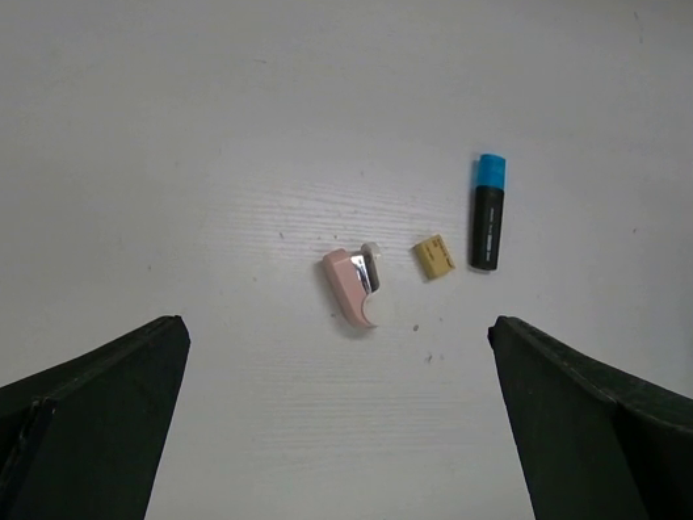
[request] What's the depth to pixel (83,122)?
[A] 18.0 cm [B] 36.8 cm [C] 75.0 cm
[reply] [B]
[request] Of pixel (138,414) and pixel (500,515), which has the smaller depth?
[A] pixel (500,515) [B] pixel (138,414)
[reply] [B]
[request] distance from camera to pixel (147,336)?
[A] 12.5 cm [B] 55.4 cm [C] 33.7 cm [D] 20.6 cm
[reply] [A]
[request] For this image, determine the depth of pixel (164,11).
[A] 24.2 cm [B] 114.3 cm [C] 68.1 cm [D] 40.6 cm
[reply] [D]
